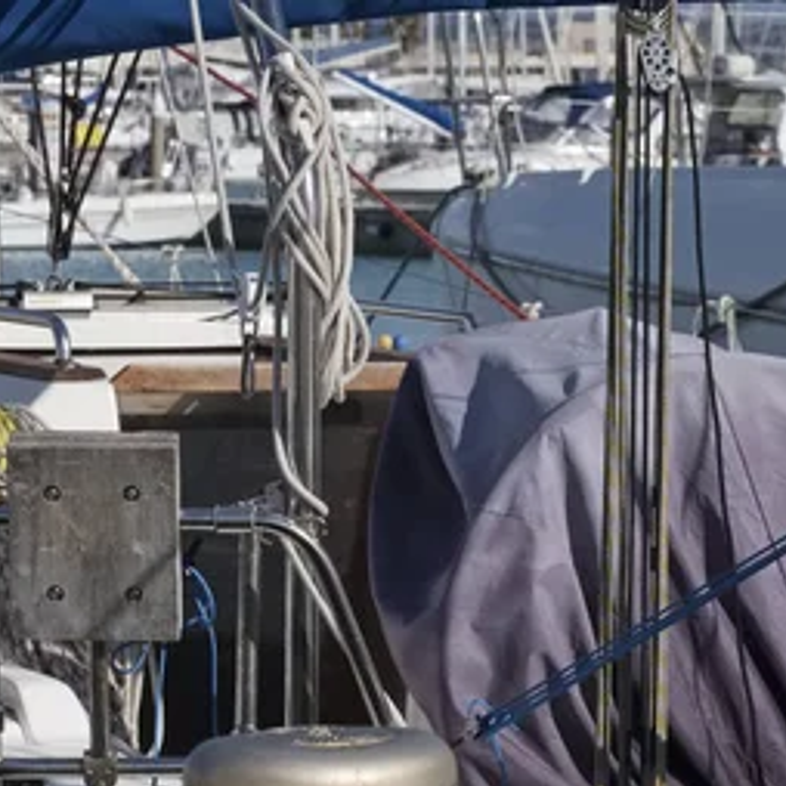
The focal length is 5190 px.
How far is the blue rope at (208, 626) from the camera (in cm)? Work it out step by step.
Opposite edges: (196, 565), (215, 735)
True size ≈ 35.9 cm
Apparent size = √((215 - 196)² + (735 - 565)²) = 171 px
Distance = focal length · true size / apparent size = 5190 · 35.9 / 171 = 1089.6 cm
